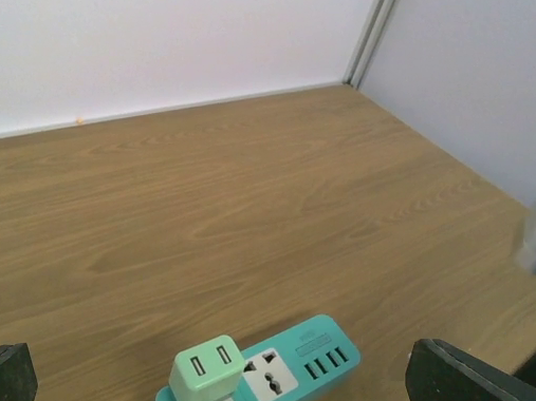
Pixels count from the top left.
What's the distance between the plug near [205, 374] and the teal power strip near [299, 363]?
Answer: about 9.5 cm
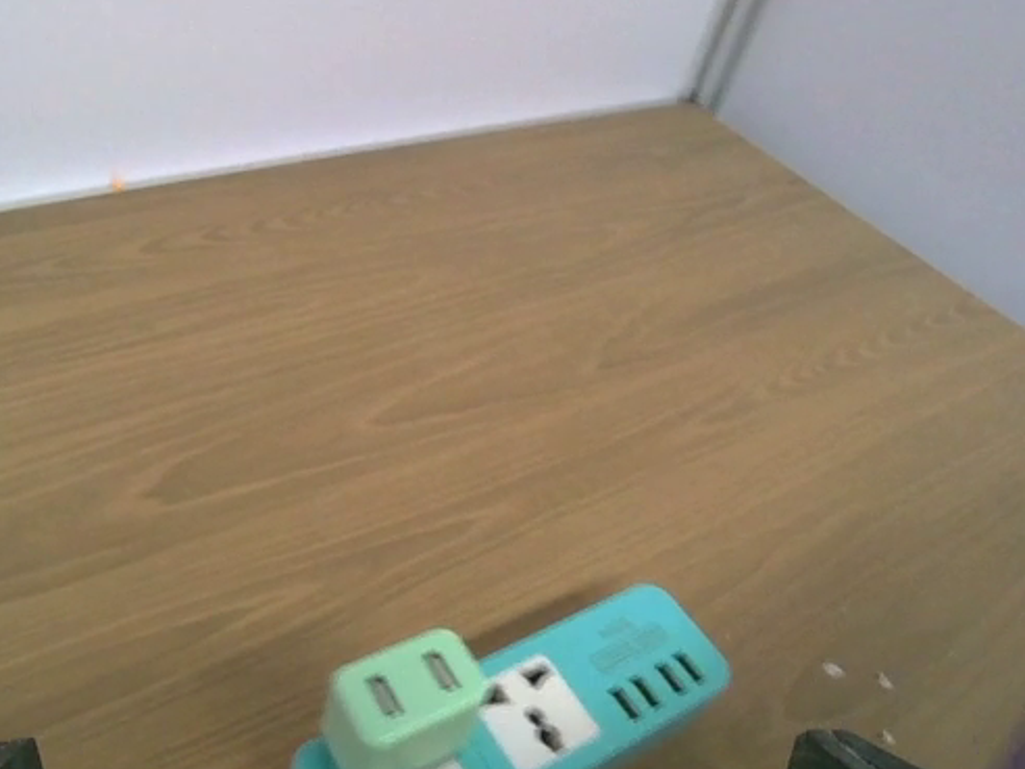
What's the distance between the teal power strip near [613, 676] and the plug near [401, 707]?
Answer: about 10.1 cm
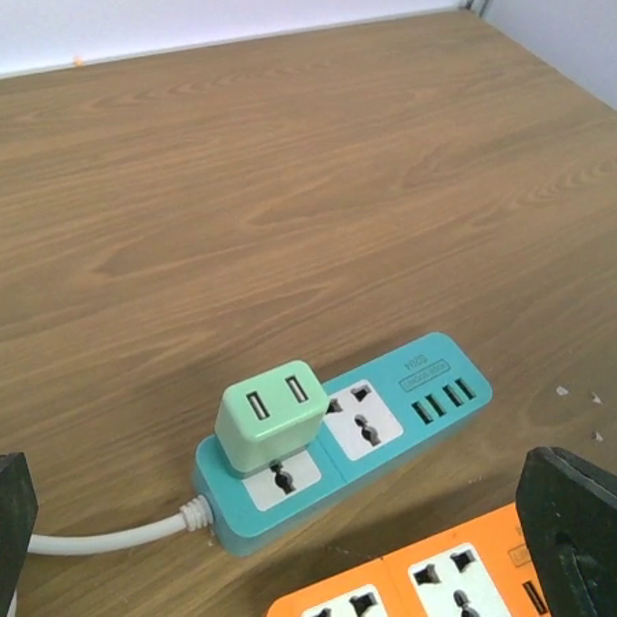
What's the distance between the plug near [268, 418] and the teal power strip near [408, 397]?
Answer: about 9.8 cm
